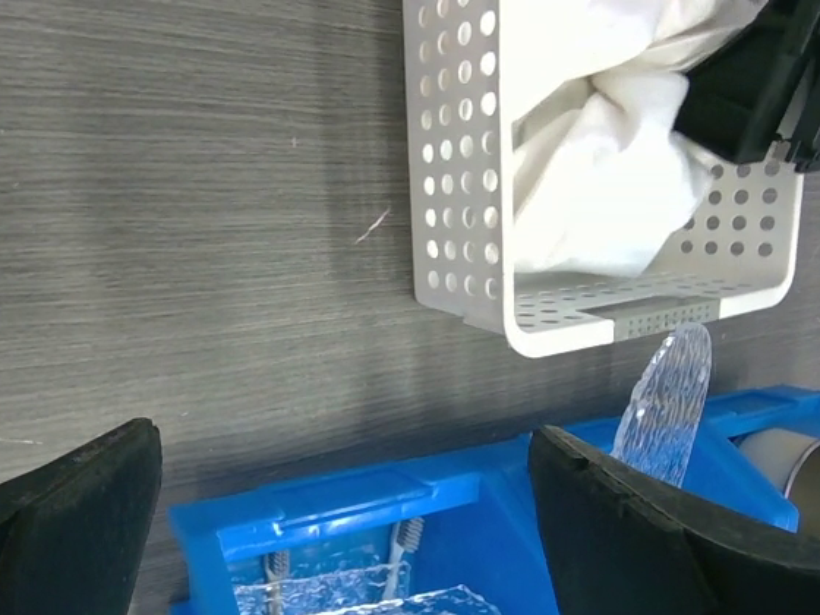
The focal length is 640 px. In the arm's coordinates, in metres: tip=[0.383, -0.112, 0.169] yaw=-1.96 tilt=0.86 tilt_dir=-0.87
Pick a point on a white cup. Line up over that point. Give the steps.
White cup: pixel (803, 461)
Where the gripper would land: (186, 354)
Error right in the picture ~ 0.349 m
Error up in the picture ~ -0.077 m
Picture right, in the arm's axes = (cos(yaw), sin(yaw)) = (cos(-1.96), sin(-1.96)) = (-0.379, -0.925)
Picture up, in the arm's axes = (-sin(yaw), cos(yaw)) = (0.925, -0.379)
Move = error right * picture right + error up * picture up = 0.349 * (-0.379, -0.925) + (-0.077) * (0.925, -0.379) = (-0.203, -0.294) m
Target = tip + move = (0.383, -0.112) + (-0.203, -0.294) = (0.180, -0.406) m
Distance to move = sqrt((-0.203)**2 + (-0.294)**2) = 0.357 m
Lined up already (within 0.02 m)? 0.357 >= 0.02, so no
